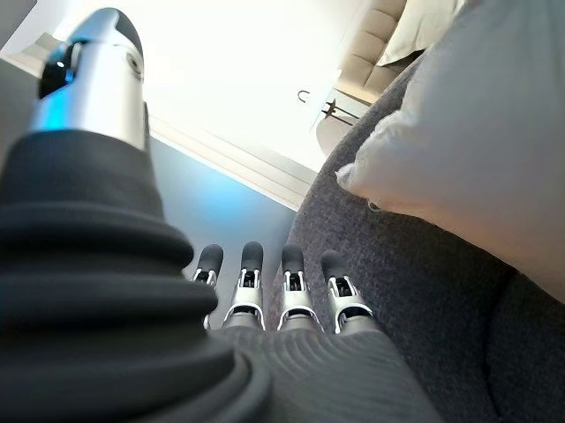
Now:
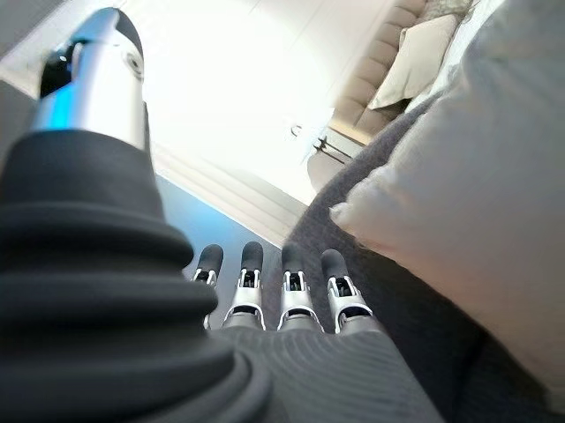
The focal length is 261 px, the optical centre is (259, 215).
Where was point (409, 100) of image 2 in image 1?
[421, 51]
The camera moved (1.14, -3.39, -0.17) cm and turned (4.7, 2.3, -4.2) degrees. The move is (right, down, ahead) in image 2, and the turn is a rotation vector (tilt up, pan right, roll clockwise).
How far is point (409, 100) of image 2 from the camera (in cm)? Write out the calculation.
Same point in image 1: (421, 51)
Lens distortion: small
Without the rotation = (421, 51) rotated by (-4.7, -2.3, 4.2) degrees = (410, 94)
Shift in y = 94 - 100 = -6 px, too small to triangulate
Depth ≈ 152.4 cm
